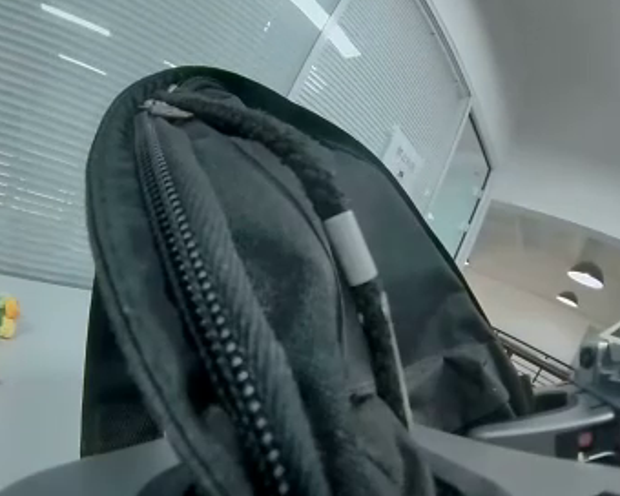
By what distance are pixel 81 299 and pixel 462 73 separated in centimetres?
207.4

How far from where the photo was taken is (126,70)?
1.791 feet

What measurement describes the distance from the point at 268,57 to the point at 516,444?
97.9 cm

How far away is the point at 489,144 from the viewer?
6.397 ft

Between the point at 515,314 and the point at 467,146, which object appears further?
the point at 515,314

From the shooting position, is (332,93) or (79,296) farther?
(332,93)

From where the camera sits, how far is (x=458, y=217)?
2.106 m

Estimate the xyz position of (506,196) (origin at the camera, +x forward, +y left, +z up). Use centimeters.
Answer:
(217.8, -175.4, 51.2)

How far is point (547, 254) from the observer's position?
3.013 metres

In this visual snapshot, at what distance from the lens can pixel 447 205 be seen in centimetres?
191.9

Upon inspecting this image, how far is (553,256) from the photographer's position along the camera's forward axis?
298.0 cm

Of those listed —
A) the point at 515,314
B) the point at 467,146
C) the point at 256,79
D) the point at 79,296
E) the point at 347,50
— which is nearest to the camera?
the point at 79,296

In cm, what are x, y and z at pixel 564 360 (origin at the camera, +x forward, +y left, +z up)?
(385.0, -492.0, -200.0)

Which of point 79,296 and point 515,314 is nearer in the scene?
point 79,296

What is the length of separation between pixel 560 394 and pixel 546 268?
4710 millimetres

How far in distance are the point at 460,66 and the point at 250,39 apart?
133.6 centimetres

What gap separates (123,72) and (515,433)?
2.953 feet

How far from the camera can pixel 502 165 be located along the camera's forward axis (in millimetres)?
2249

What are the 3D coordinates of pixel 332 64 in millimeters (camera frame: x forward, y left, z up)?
(900, -78, 653)

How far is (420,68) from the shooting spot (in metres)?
1.208

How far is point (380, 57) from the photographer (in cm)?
102.6

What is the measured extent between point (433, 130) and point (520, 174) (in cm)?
142.4

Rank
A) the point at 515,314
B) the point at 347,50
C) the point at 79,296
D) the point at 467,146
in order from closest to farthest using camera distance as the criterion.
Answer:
the point at 79,296 → the point at 347,50 → the point at 467,146 → the point at 515,314
